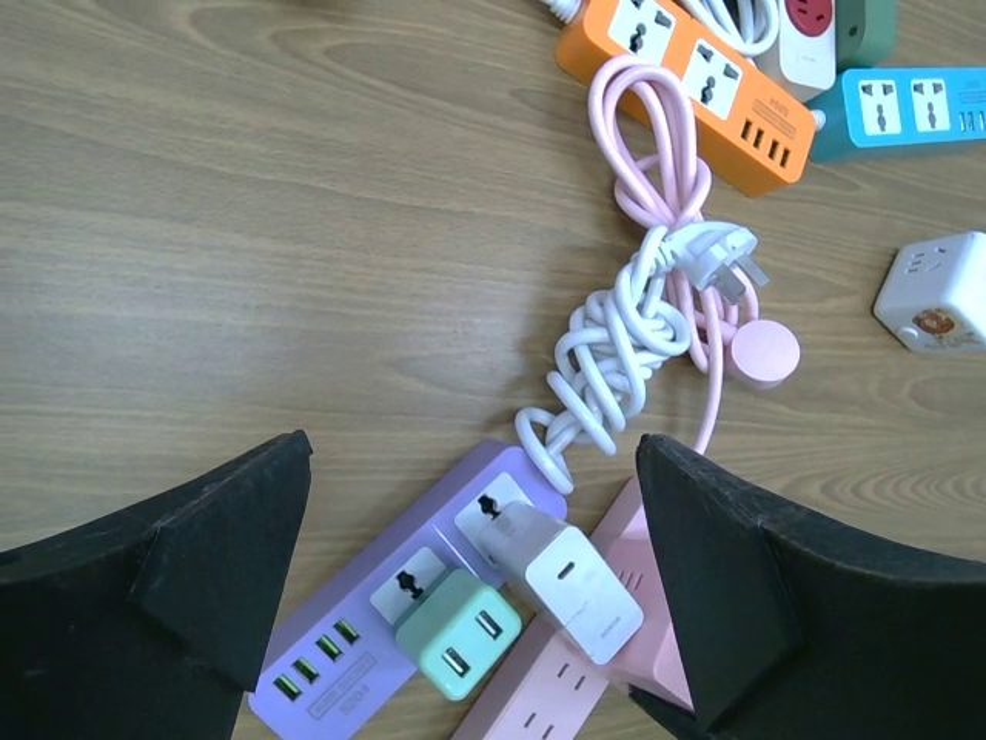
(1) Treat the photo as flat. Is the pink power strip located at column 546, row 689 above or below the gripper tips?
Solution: below
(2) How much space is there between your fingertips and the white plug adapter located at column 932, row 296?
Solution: roughly 368 millimetres
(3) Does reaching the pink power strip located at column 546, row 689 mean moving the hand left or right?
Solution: right
